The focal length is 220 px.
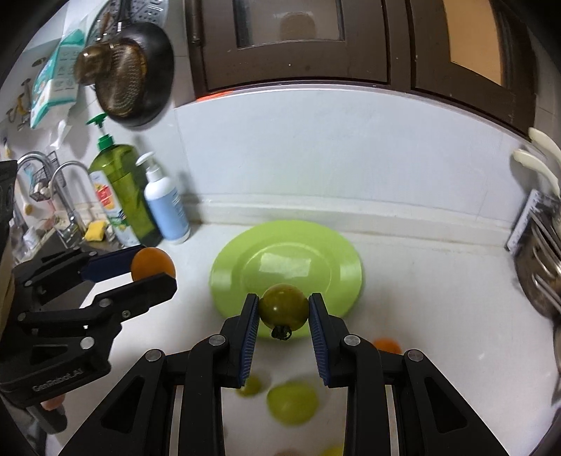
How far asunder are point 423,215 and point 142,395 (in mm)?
430

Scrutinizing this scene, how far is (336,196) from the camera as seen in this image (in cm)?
36.8

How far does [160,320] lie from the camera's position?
27.0cm

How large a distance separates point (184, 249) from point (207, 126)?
0.767ft

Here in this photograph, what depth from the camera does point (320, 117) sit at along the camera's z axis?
282mm

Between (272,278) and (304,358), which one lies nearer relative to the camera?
(304,358)

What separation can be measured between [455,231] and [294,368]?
15.12 inches

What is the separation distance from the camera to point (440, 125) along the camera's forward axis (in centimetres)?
23.4

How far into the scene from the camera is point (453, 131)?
0.756 ft

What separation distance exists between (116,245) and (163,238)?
0.177 m

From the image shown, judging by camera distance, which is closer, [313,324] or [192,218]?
[313,324]

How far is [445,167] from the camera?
274 millimetres

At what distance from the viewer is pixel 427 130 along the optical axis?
0.247 m

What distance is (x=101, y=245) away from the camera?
457mm

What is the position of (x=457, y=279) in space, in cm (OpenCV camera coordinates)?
(29.7, 6.5, 27.8)

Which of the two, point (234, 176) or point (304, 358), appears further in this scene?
point (234, 176)

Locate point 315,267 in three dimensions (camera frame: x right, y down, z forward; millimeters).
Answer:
(49, 40, 323)

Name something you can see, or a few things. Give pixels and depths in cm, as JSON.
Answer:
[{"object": "green plate", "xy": [316, 260], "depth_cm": 33.6}, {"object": "dark stem", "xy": [281, 333], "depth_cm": 10.8}, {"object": "green dish-soap bottle", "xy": [119, 196], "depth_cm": 30.3}]
